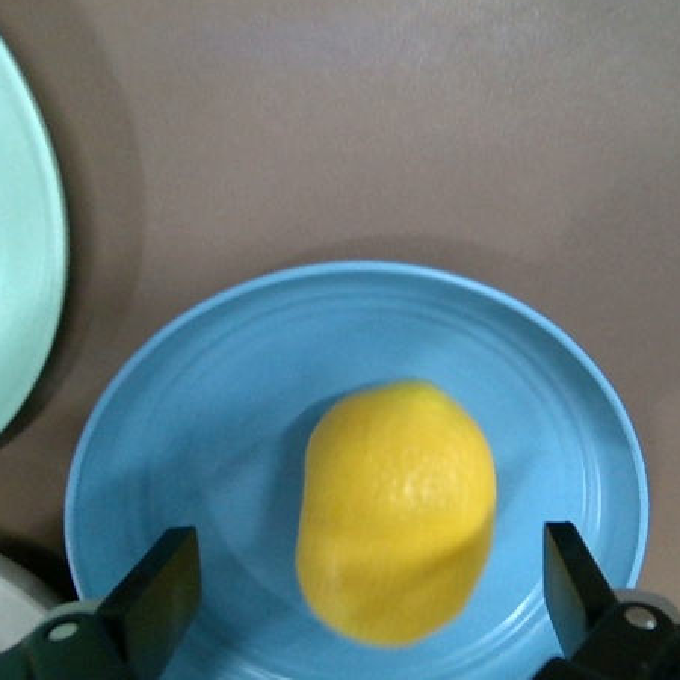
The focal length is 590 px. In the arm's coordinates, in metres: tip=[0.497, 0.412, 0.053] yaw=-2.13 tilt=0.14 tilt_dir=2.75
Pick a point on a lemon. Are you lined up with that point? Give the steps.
Lemon: at (399, 475)
Spot straight below the gripper: (374, 513)
Offset right in the image ≈ 0.008 m
Offset up in the image ≈ 0.008 m
Image right, in the arm's axes = (cos(yaw), sin(yaw)) = (cos(-2.13), sin(-2.13)) = (-0.531, -0.848)
Image up, in the arm's axes = (-sin(yaw), cos(yaw)) = (0.848, -0.531)
Move = offset right · image right + offset up · image up = 0.008 · (-0.531, -0.848) + 0.008 · (0.848, -0.531) = (0.003, -0.011) m
New position = tip + move = (0.497, 0.412) + (0.003, -0.011) = (0.500, 0.401) m
Length of the move = √(0.003² + (-0.011)²) = 0.011 m
Lined up (within 0.02 m)? 0.011 < 0.02, so yes
